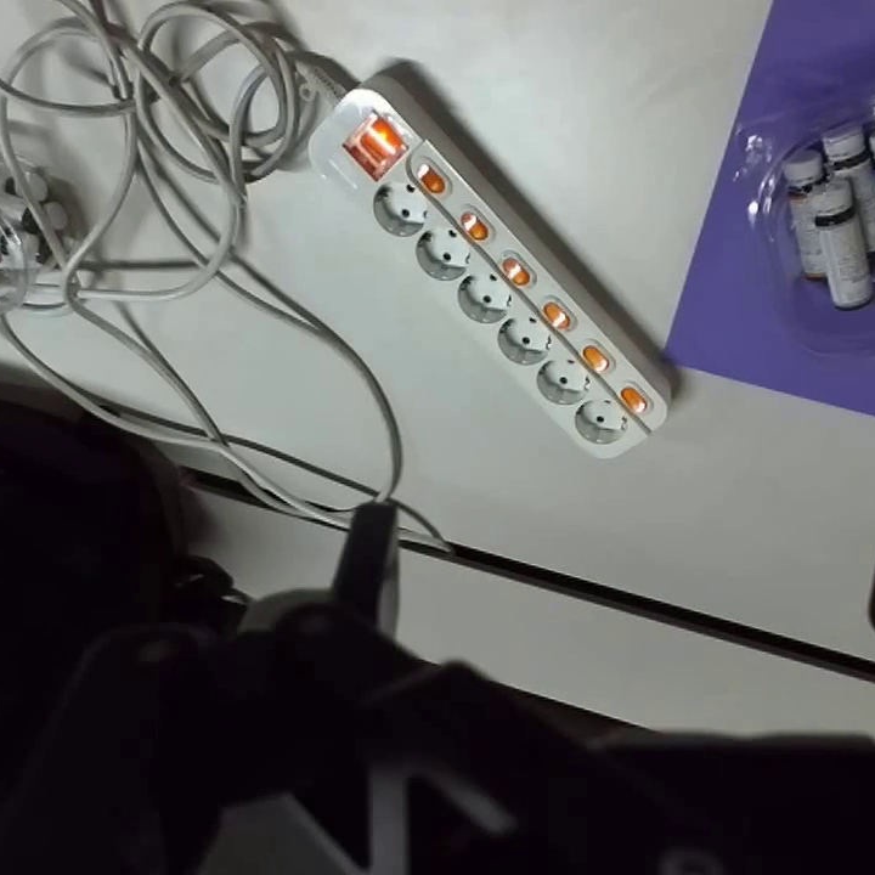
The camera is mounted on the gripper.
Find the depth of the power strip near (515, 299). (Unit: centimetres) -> ~62.8 centimetres
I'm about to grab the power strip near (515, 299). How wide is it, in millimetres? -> ~82 millimetres
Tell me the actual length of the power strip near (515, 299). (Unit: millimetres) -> ~313 millimetres
